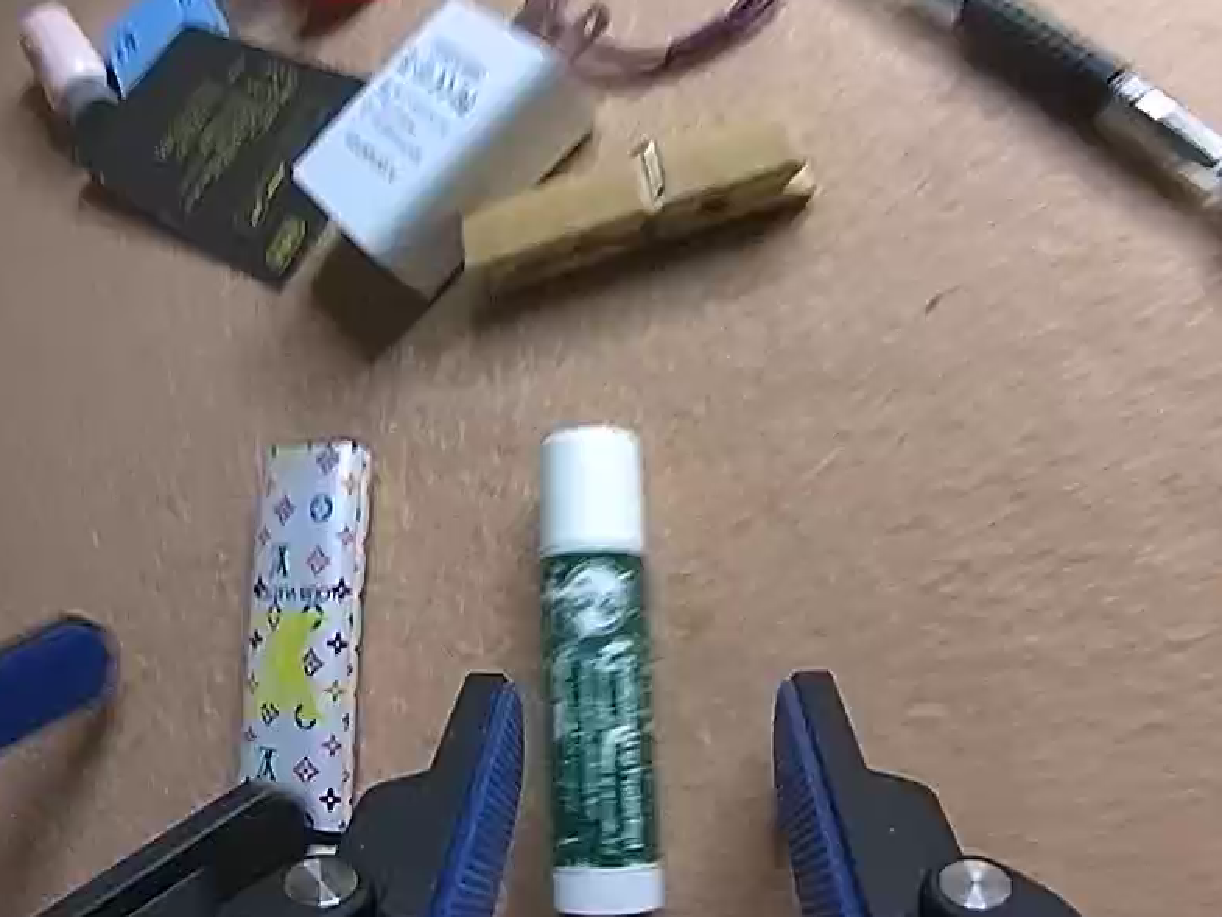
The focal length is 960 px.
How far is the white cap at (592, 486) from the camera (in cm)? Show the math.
True span ≈ 1.9 cm
Edge pixels: (592, 425), (592, 551)
Apparent span = 551 - 425 = 126 px
Distance = focal length * true span / apparent span = 960 * 1.9 / 126 = 14.5 cm
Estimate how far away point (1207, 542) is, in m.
0.12
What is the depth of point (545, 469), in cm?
14.3
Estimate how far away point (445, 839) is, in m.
0.09
